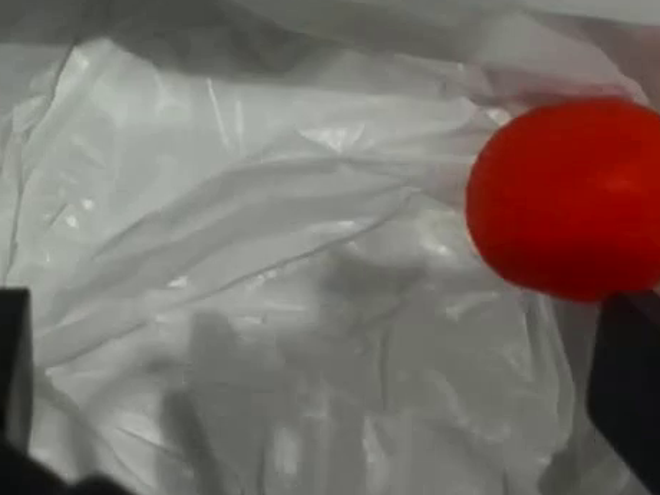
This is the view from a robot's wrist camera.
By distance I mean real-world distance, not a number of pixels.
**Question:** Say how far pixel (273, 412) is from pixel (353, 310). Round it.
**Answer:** About 3cm.

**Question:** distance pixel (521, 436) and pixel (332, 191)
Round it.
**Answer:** About 7cm.

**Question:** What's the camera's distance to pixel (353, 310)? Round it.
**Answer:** About 26cm.

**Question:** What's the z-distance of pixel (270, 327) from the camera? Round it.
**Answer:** About 26cm.

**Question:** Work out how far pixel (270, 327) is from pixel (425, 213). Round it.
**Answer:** About 5cm.

